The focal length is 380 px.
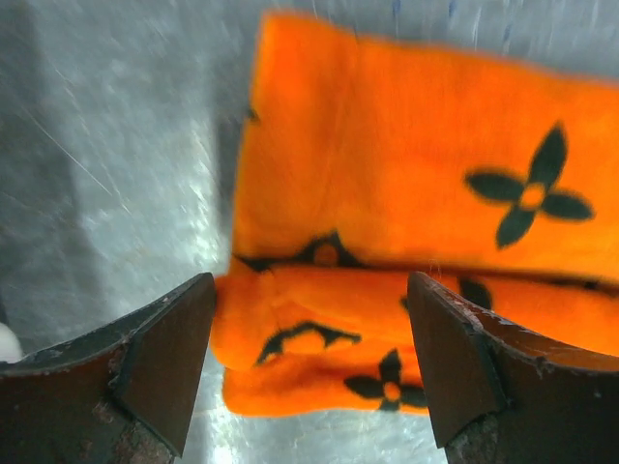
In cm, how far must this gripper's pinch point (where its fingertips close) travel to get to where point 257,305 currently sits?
2.7

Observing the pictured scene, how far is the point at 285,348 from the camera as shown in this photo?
17.4 centimetres

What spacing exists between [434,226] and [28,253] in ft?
0.682

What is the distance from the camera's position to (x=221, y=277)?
16.0 cm

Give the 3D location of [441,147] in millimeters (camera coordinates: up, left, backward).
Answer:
(32, -48, -143)

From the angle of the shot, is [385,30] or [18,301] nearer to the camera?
[385,30]

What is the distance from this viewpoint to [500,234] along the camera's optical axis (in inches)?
6.40

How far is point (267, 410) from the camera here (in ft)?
0.659

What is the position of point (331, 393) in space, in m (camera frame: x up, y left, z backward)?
(-0.092, -0.009, -0.211)

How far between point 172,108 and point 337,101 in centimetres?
9.2

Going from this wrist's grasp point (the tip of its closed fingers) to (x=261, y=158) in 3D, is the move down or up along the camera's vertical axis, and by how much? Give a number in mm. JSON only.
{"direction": "up", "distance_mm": 46}

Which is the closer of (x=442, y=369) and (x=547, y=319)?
(x=442, y=369)

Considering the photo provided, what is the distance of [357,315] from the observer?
6.40 inches

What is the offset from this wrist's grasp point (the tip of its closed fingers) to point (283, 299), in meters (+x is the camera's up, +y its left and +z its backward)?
(-0.010, 0.011, -0.013)

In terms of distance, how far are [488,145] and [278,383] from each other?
154 mm

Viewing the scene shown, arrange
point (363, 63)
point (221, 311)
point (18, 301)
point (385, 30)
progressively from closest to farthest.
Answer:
point (363, 63)
point (221, 311)
point (385, 30)
point (18, 301)

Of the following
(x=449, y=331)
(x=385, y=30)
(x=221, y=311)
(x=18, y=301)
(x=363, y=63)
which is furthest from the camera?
(x=18, y=301)

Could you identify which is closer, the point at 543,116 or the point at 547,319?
the point at 543,116

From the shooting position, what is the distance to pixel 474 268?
17.3 cm

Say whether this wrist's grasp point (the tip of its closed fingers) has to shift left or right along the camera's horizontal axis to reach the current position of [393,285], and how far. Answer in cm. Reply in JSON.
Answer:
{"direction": "right", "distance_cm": 3.6}

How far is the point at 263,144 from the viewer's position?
0.446ft

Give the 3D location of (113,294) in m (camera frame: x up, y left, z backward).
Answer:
(-0.036, 0.114, -0.211)

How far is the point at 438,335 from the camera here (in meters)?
0.108

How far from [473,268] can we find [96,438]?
155mm

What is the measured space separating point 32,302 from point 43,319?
0.46 inches

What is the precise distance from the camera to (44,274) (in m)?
0.204

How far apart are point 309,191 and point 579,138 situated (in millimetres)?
110
